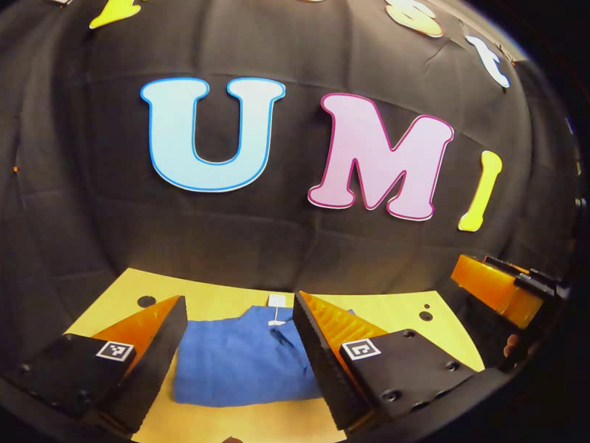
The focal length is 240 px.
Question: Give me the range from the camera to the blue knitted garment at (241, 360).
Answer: 45.8 cm

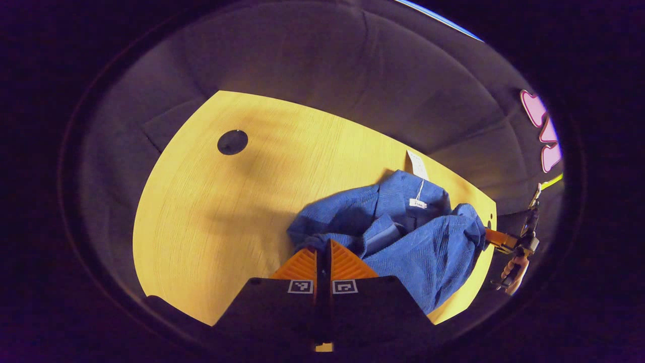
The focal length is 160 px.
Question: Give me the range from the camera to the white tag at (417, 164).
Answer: 31.8 cm

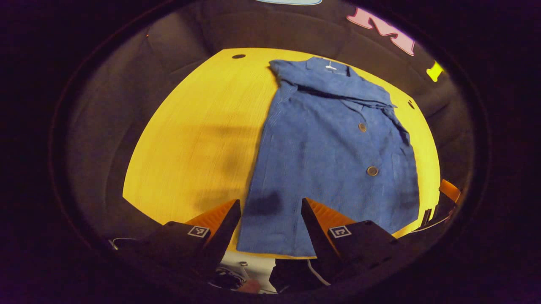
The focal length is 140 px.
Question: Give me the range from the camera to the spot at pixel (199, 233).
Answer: 6.8 cm

